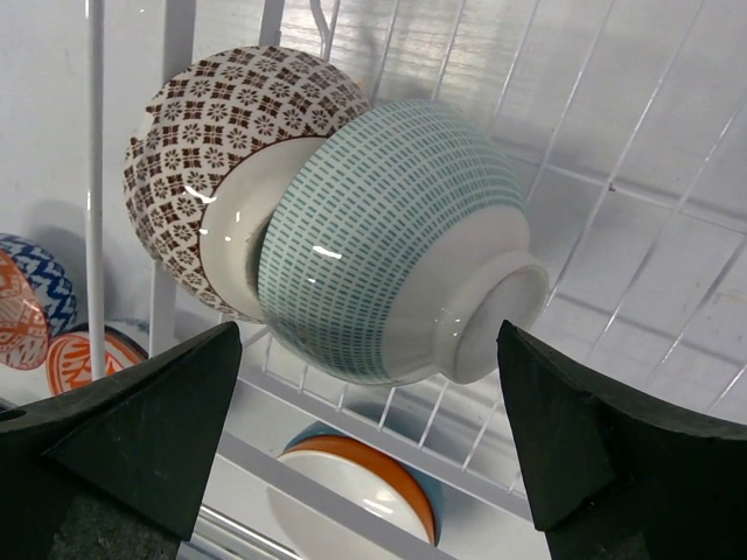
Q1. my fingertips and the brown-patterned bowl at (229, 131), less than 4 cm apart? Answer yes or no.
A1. no

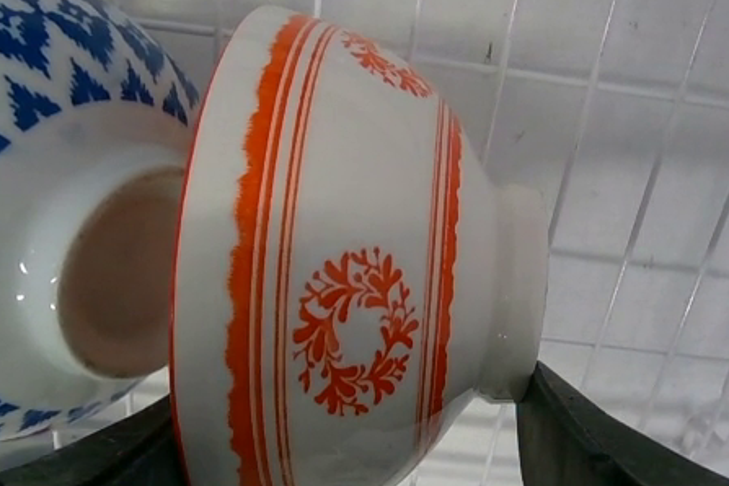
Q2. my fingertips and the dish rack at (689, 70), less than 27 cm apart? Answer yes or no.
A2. yes

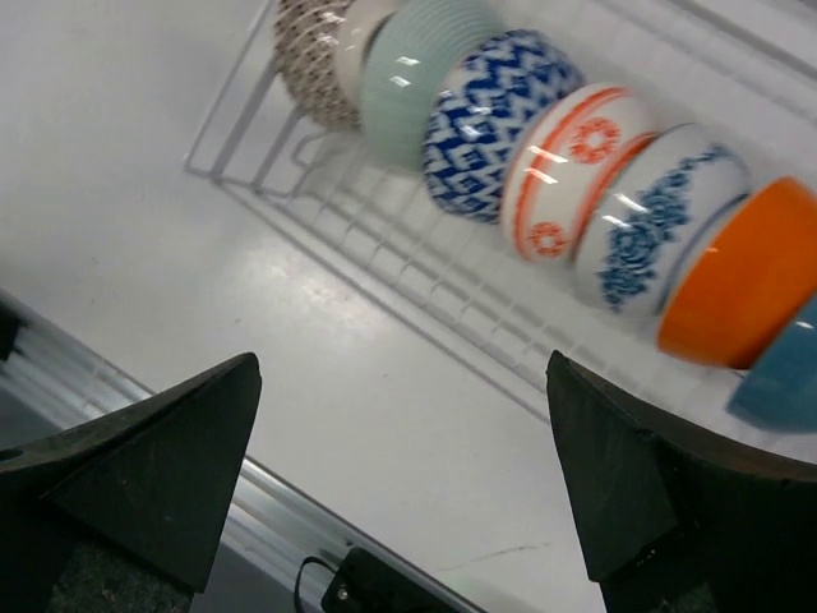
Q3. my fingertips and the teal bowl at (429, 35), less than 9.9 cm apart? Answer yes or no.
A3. no

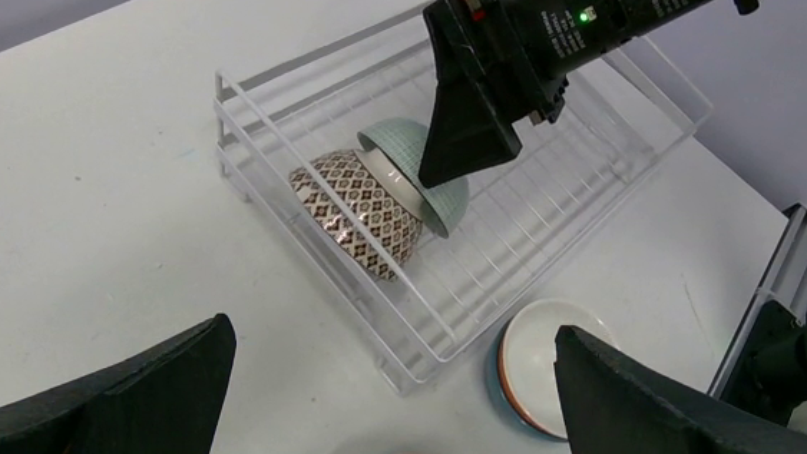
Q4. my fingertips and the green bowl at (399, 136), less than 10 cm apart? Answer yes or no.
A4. no

